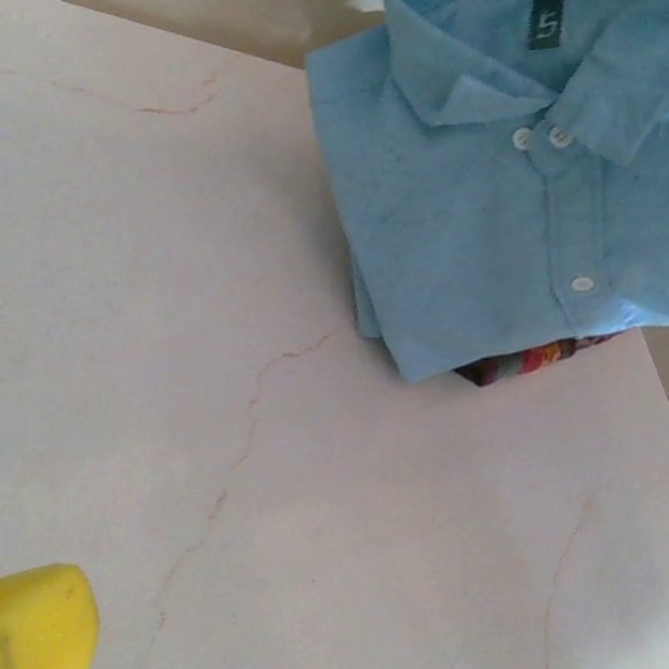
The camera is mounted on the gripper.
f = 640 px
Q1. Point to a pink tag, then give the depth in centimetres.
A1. There isn't a pink tag in this view.

